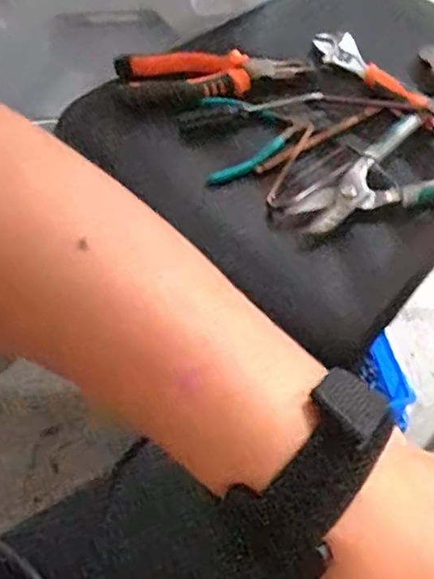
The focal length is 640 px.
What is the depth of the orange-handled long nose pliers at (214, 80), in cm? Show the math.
Opposite edges: (116, 74), (314, 69)
Actual span across the view ≈ 19.8 cm
Span in the image = √((314 - 116)² + (74 - 69)²) = 198 px
Depth = focal length × actual span / span in the image = 640 × 19.8 / 198 = 64.0 cm
